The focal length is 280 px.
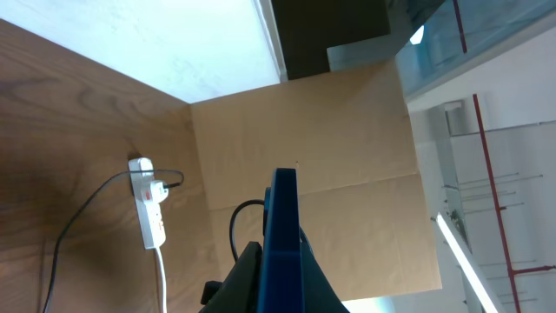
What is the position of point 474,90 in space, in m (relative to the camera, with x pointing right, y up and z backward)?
(1.865, 0.633, -2.679)

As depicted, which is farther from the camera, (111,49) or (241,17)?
(111,49)

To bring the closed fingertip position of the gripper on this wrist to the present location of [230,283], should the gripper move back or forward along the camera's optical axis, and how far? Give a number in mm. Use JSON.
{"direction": "back", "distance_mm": 30}

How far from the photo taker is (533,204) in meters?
2.780

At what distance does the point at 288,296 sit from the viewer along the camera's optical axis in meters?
0.060

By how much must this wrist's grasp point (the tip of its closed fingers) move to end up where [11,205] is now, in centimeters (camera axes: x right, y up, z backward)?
(-35.1, -3.0, -27.1)

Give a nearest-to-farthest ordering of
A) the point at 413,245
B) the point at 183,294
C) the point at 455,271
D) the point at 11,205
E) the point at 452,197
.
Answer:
the point at 11,205 < the point at 183,294 < the point at 413,245 < the point at 452,197 < the point at 455,271

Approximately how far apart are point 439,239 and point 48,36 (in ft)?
12.604

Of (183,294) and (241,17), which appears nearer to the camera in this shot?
(241,17)

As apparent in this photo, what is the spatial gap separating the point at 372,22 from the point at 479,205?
2.727 metres

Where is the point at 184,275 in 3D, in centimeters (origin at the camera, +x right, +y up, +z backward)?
(-26.8, -33.1, -78.6)

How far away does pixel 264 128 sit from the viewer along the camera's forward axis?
1029 millimetres

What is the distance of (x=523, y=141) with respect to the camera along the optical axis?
277.9cm

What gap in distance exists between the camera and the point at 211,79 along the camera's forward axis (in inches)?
32.64

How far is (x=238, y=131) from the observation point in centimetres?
104.3

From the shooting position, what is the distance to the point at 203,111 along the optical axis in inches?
41.78

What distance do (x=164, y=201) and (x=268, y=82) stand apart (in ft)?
1.652

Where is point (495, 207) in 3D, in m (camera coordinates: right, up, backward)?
(2.182, -0.511, -2.828)

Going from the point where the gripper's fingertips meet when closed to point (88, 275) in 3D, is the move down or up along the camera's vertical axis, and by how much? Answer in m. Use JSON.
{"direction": "down", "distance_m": 0.163}

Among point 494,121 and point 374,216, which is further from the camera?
point 494,121

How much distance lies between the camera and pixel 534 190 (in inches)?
109.33

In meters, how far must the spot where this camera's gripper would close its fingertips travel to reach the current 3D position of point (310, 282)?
0.031

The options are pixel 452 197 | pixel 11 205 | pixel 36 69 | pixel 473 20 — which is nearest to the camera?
pixel 11 205

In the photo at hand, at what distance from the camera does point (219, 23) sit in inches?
19.76

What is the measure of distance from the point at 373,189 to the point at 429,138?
9.161 feet

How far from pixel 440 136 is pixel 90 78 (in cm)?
341.9

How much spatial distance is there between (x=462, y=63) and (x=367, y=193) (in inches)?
66.07
